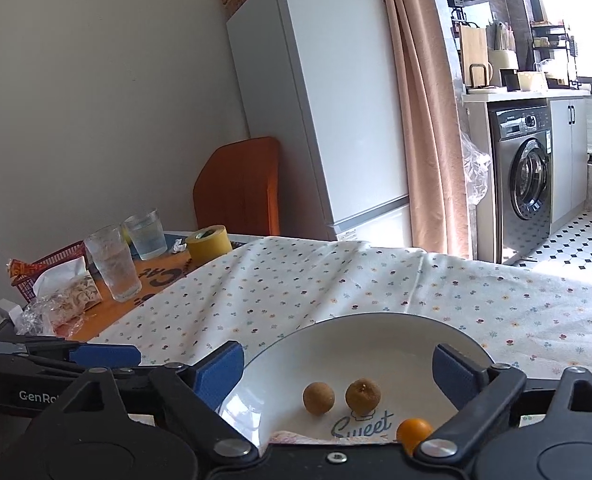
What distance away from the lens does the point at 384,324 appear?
0.295 m

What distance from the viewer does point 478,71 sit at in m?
1.350

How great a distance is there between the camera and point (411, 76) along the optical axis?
105.4 centimetres

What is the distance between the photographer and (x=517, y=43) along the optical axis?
194.3 centimetres

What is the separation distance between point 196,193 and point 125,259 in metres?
0.875

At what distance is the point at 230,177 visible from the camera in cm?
130.6

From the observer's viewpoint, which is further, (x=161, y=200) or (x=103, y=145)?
(x=161, y=200)

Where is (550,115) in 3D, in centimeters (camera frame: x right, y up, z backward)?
(138.2, 73.0, -149.0)

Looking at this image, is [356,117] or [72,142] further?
[72,142]

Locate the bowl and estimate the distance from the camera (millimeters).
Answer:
(364,328), 300 millimeters

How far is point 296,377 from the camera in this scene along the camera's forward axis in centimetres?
28.5

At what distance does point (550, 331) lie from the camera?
0.856 feet

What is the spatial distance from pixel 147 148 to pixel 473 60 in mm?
1466

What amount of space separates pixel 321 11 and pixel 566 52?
2.023m

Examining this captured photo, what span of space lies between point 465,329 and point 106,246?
55.3 cm

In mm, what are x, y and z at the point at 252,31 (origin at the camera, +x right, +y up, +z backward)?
(-176, 751, -1099)

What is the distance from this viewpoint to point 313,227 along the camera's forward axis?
3.860ft

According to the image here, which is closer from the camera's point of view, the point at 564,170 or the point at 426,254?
the point at 426,254
